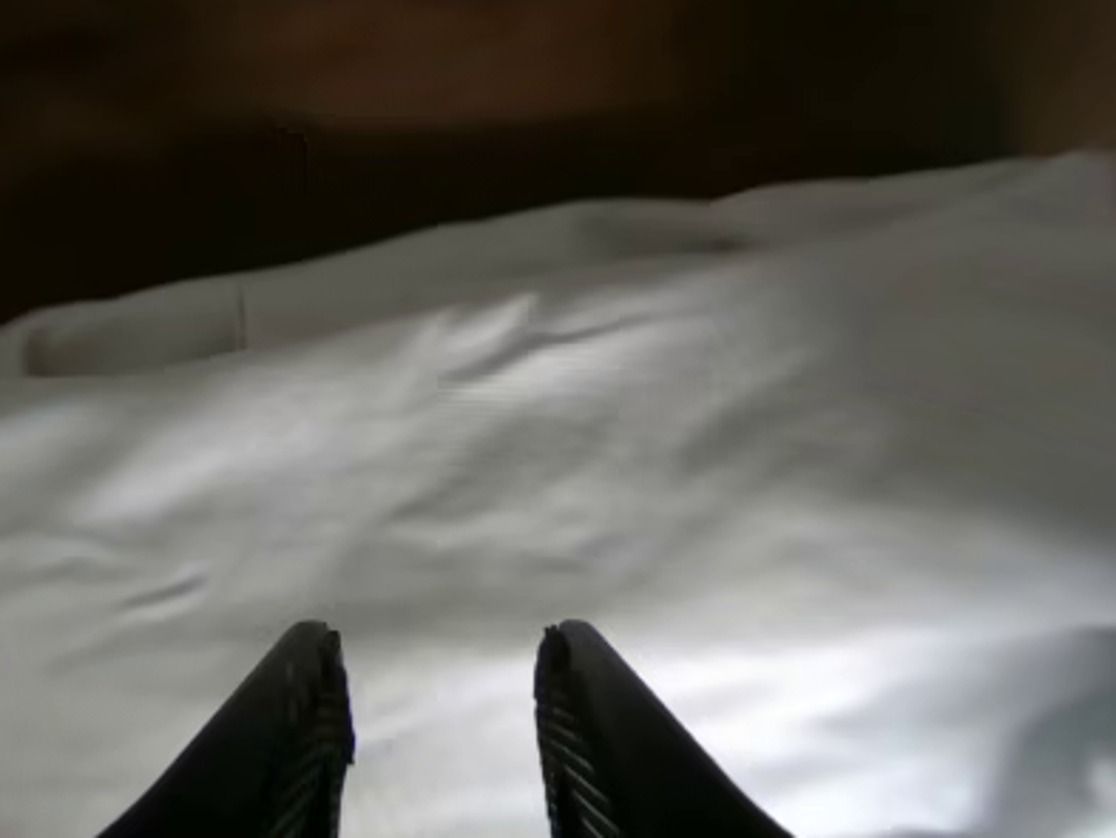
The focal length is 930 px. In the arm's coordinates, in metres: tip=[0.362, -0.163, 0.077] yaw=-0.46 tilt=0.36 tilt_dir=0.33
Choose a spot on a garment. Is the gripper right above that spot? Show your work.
Garment: at (498, 416)
Where the gripper would land: (362, 510)
Offset right in the image ≈ 0.021 m
Offset up in the image ≈ 0.014 m
Image right, in the arm's axes = (cos(yaw), sin(yaw)) = (cos(-0.46), sin(-0.46)) = (0.896, -0.444)
Image up, in the arm's axes = (-sin(yaw), cos(yaw)) = (0.444, 0.896)
Move = offset right * image right + offset up * image up = 0.021 * (0.896, -0.444) + 0.014 * (0.444, 0.896) = (0.025, 0.003) m
New position = tip + move = (0.362, -0.163) + (0.025, 0.003) = (0.387, -0.160) m
Distance to move = sqrt(0.025^2 + 0.003^2) = 0.025 m
Lined up (within 0.02 m)? 0.025 >= 0.02, so no
